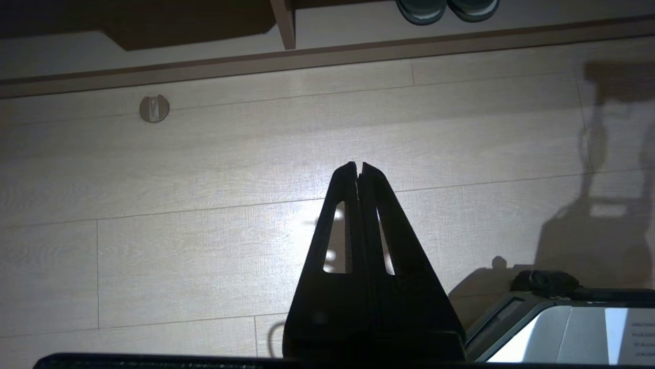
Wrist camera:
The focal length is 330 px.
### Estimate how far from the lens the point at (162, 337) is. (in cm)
60.1 cm

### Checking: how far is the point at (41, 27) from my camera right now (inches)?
23.0 in

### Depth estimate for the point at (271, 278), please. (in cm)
60.3 cm

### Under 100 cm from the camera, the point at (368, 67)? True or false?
true

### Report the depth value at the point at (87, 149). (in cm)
64.1 cm

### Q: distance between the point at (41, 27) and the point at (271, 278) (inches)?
23.8 in

